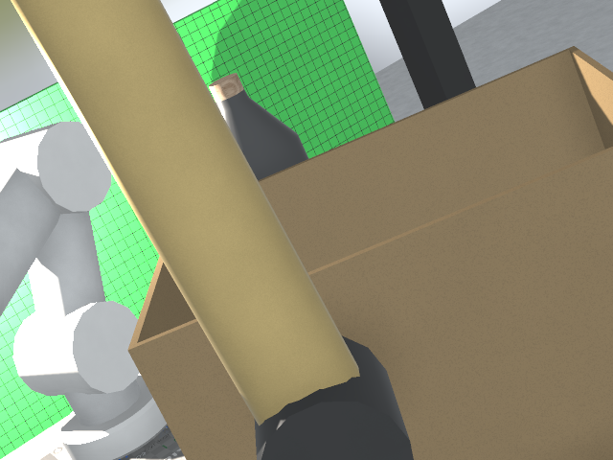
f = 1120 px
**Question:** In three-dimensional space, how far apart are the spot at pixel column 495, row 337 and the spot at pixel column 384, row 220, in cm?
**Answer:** 29.9

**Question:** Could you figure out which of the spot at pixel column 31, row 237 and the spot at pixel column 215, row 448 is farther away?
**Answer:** spot at pixel column 31, row 237

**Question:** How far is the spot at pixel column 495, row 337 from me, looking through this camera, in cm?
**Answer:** 77.2

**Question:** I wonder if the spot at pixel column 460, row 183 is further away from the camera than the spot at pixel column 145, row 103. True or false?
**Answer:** true

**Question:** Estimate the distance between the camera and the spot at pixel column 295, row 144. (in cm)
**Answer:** 107.2

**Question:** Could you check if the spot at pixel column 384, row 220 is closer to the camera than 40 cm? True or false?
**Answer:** false

